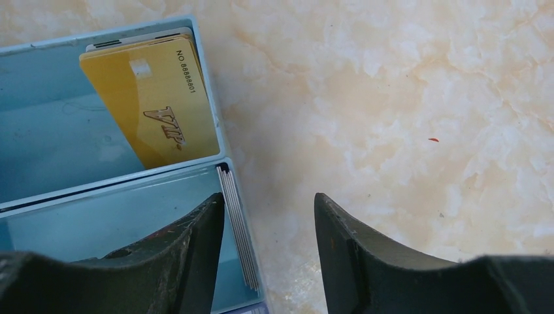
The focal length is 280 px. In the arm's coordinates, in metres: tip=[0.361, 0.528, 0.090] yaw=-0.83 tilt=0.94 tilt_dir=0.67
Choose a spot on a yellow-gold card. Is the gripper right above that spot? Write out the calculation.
Yellow-gold card: at (145, 76)
Spot straight below the gripper: (262, 192)
Offset right in the image ≈ -0.066 m
Offset up in the image ≈ 0.063 m
Image right, in the arm's axes = (cos(yaw), sin(yaw)) = (cos(-0.83), sin(-0.83)) = (0.675, -0.738)
Image up, in the arm's axes = (-sin(yaw), cos(yaw)) = (0.738, 0.675)
Move = offset right · image right + offset up · image up = -0.066 · (0.675, -0.738) + 0.063 · (0.738, 0.675) = (0.002, 0.091) m
Target = tip + move = (0.361, 0.528) + (0.002, 0.091) = (0.363, 0.619) m
Distance to move = √(0.002² + 0.091²) = 0.091 m
Lined up (within 0.02 m)? 0.091 ≥ 0.02, so no
